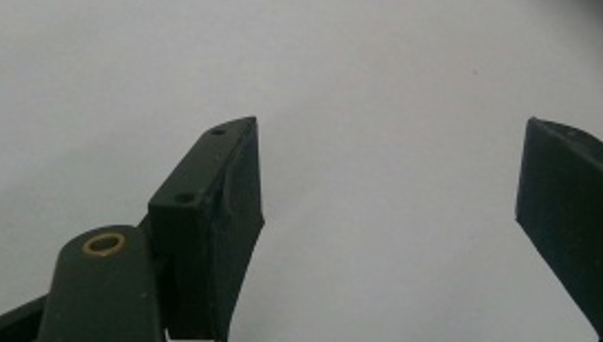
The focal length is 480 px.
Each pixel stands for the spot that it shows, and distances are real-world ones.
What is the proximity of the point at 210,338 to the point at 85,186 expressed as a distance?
9.5cm

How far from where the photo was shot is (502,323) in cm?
18.3

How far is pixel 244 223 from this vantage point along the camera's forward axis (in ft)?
0.311

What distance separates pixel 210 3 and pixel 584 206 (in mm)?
174

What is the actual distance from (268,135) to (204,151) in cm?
9.6

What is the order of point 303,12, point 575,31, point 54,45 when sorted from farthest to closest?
1. point 575,31
2. point 303,12
3. point 54,45

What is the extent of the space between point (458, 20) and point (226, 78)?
14.8cm

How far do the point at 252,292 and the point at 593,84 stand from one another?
0.830 ft

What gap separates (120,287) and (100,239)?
0.55 inches

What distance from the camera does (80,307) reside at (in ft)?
0.201

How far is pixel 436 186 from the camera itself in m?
0.203

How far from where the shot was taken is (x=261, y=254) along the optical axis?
16.4 centimetres

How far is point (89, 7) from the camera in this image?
0.609ft

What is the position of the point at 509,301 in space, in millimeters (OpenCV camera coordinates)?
(84, 53, 189)

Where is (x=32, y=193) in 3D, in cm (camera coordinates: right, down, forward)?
(-7.9, 0.6, 14.9)

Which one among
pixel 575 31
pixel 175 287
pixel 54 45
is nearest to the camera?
pixel 175 287

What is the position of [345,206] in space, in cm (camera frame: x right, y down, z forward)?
(1.7, 1.3, 18.3)

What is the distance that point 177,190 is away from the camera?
3.02 inches

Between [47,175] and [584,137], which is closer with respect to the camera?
[584,137]

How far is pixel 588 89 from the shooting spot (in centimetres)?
28.1

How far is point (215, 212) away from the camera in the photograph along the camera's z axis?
0.079 metres

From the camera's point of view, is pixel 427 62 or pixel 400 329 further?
pixel 427 62

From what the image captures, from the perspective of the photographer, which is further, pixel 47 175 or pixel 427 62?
pixel 427 62
